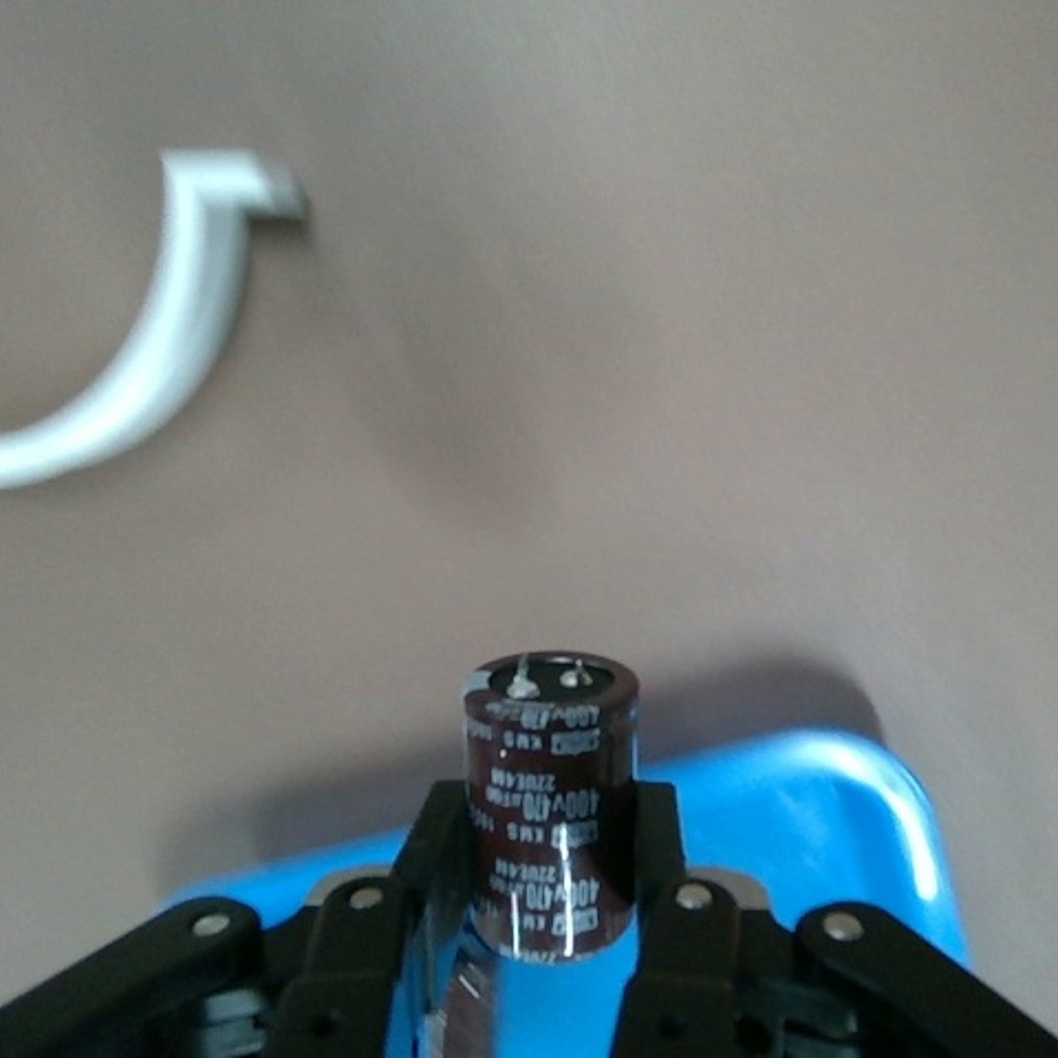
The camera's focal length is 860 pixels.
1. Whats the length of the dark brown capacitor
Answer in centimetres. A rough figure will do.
5
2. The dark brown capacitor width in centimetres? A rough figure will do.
3
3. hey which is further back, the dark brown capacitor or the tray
tray
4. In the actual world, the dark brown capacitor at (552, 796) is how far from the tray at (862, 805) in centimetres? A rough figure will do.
17
